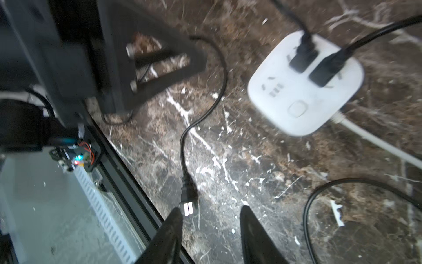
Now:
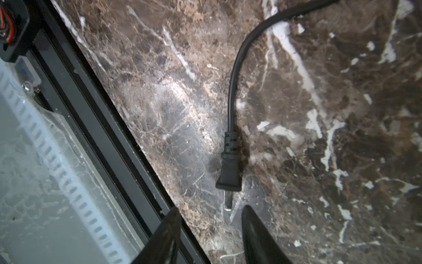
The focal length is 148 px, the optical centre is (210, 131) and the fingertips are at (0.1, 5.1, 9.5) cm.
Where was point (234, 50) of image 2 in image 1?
[179, 142]
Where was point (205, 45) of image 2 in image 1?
[169, 142]
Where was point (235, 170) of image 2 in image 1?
[187, 193]
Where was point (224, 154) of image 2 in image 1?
[182, 188]
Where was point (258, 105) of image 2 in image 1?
[194, 161]
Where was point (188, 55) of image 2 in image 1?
[163, 148]
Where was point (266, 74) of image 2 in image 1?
[193, 147]
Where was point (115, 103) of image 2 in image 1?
[136, 178]
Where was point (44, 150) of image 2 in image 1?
[102, 216]
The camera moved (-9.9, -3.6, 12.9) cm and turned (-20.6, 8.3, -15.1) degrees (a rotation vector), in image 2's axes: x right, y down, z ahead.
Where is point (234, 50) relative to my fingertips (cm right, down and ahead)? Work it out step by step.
Match in image 1: (179, 142)
Lens distortion: small
Corrected for the turn = (179, 142) rotated by (20.6, -8.3, 15.1) degrees = (159, 75)
Disparity in x = 159 − 234 = -75 px
Pixels from centre = 159 − 210 = -51 px
Depth = (focal length × move right − pixels from centre × move ahead) ÷ disparity = (148 × (-9.9) − (-51) × 12.9) ÷ (-75) = (-1465.2 − (-657.9)) ÷ (-75) = -807.3 ÷ (-75) = 10.8 cm
Right of the camera ≈ 1.8 cm
Down from the camera ≈ -5.5 cm
From the fingertips = (right, down, depth) − fingertips = (1.8, -5.5, 10.8) − (0.1, 5.1, 9.5) = (1.7, -10.6, 1.3) cm
If I closed now, would that point be between the fingertips? no
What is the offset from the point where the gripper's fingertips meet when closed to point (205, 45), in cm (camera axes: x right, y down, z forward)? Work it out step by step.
Match in image 1: (169, 142)
Lens distortion: small
Corrected for the turn = (169, 142) rotated by (20.6, -8.3, 15.1) degrees = (148, 71)
Disparity in x = 148 − 205 = -57 px
Pixels from centre = 148 − 210 = -62 px
Depth = (focal length × move right − pixels from centre × move ahead) ÷ disparity = (148 × (-9.9) − (-62) × 12.9) ÷ (-57) = (-1465.2 − (-799.8)) ÷ (-57) = -665.4 ÷ (-57) = 11.7 cm
Right of the camera ≈ -0.4 cm
Down from the camera ≈ -6.3 cm
From the fingertips = (right, down, depth) − fingertips = (-0.4, -6.3, 11.7) − (0.1, 5.1, 9.5) = (-0.5, -11.4, 2.2) cm
If I closed now, would that point be between the fingertips? no
